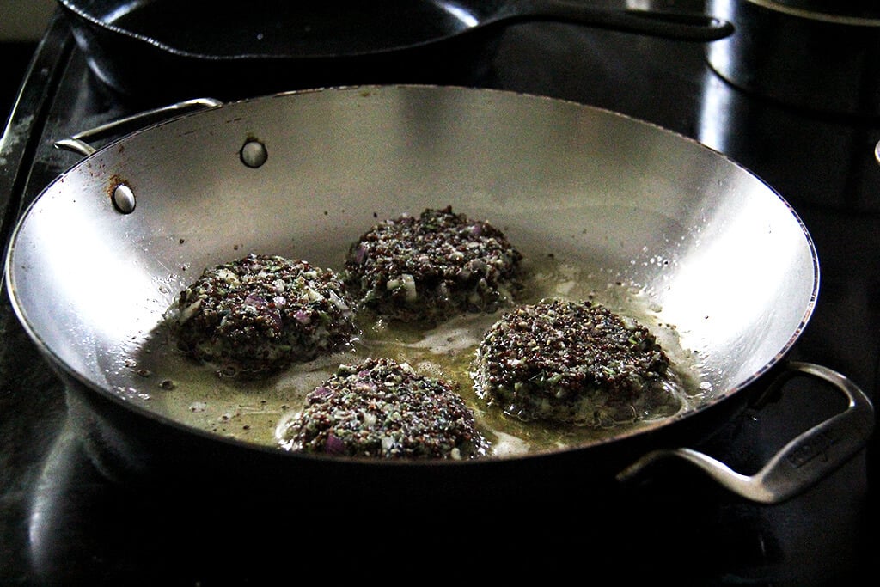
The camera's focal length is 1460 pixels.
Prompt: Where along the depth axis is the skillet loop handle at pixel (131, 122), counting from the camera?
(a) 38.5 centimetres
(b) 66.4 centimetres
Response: (b) 66.4 centimetres

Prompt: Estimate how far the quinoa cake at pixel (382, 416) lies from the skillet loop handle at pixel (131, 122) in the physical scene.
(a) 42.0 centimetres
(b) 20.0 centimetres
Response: (b) 20.0 centimetres

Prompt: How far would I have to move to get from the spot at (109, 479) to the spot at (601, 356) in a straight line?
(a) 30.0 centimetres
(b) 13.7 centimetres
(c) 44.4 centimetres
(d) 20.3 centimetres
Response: (d) 20.3 centimetres

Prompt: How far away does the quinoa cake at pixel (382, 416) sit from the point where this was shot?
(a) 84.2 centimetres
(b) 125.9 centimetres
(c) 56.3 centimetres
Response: (c) 56.3 centimetres

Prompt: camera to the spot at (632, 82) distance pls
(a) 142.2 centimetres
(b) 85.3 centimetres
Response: (b) 85.3 centimetres

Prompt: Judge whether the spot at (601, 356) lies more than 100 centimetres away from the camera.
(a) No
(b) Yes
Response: (a) No

